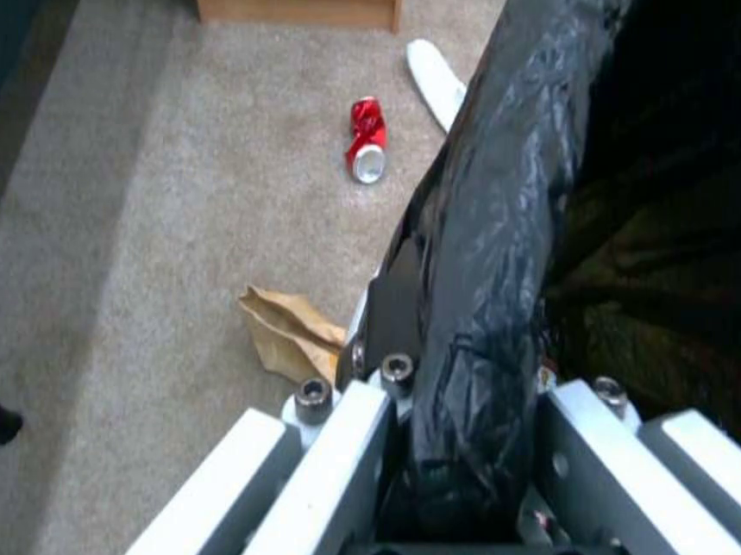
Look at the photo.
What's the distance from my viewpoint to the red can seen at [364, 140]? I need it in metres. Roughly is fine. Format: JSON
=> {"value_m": 0.68}
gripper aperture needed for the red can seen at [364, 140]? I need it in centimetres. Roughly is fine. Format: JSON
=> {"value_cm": 6}
